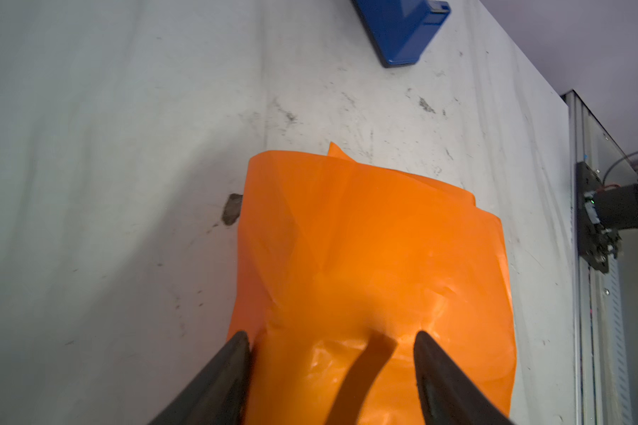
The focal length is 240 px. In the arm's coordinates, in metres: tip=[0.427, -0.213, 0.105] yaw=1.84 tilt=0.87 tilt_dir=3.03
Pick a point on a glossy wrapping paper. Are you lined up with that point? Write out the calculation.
Glossy wrapping paper: pixel (368, 239)
Spot straight below the gripper: (334, 345)
Gap right in the picture ≈ 0.017 m
Gap up in the picture ≈ 0.041 m
Picture right, in the arm's axes = (cos(yaw), sin(yaw)) = (cos(1.84), sin(1.84)) = (-0.266, 0.964)
Picture up, in the arm's axes = (-sin(yaw), cos(yaw)) = (-0.964, -0.266)
Move = gap right · picture right + gap up · picture up = 0.017 · (-0.266, 0.964) + 0.041 · (-0.964, -0.266) = (-0.044, 0.005) m
Goal = tip + move = (0.427, -0.213) + (-0.044, 0.005) = (0.383, -0.208) m
Distance to move = √((-0.044)² + 0.005²) = 0.044 m
Lined up (within 0.02 m)? 0.044 ≥ 0.02, so no
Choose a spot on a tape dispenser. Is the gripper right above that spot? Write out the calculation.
Tape dispenser: pixel (402, 29)
Spot straight below the gripper: (334, 345)
Gap right in the picture ≈ 0.101 m
Gap up in the picture ≈ 0.273 m
Picture right, in the arm's axes = (cos(yaw), sin(yaw)) = (cos(1.84), sin(1.84)) = (-0.266, 0.964)
Picture up, in the arm's axes = (-sin(yaw), cos(yaw)) = (-0.964, -0.266)
Move = gap right · picture right + gap up · picture up = 0.101 · (-0.266, 0.964) + 0.273 · (-0.964, -0.266) = (-0.290, 0.025) m
Goal = tip + move = (0.427, -0.213) + (-0.290, 0.025) = (0.137, -0.188) m
Distance to move = √((-0.290)² + 0.025²) = 0.291 m
Lined up (within 0.02 m)? 0.291 ≥ 0.02, so no
